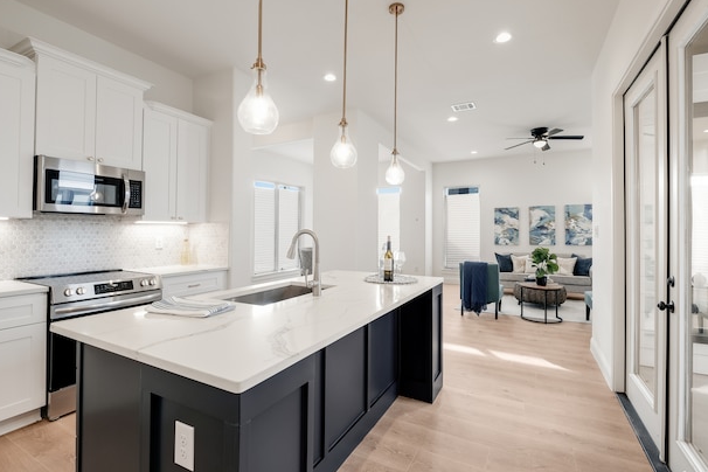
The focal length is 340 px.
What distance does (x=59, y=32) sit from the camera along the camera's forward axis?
9.53ft

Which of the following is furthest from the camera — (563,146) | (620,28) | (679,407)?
(563,146)

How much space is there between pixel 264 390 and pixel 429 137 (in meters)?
6.06

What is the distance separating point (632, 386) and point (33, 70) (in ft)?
16.2

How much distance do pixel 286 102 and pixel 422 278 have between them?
3166 mm

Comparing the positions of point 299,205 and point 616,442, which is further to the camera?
point 299,205

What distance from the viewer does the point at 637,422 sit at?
2325 mm

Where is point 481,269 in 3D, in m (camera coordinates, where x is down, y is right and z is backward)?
(0.50, 1.91, -5.12)

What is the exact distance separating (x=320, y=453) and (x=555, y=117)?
223 inches

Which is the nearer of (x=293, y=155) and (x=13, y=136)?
(x=13, y=136)

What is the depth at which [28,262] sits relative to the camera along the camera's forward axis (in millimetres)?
2725

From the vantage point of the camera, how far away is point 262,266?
22.7ft

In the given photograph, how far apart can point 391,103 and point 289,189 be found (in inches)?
139

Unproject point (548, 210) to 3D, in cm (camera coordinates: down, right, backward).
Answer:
(-56, 434, -764)

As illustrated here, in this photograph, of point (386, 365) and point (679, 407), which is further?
point (386, 365)

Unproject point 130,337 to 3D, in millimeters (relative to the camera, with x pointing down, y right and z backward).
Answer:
(362, -800, -1245)

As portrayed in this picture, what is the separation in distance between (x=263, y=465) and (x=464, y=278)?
4.60 metres

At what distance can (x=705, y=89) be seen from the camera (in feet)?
5.05

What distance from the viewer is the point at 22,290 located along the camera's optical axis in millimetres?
2234

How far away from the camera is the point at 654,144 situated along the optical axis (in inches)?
82.8

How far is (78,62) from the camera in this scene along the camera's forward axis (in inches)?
106

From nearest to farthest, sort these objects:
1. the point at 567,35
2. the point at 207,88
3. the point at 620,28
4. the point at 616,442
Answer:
the point at 616,442 → the point at 620,28 → the point at 567,35 → the point at 207,88

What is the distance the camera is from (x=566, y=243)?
747cm
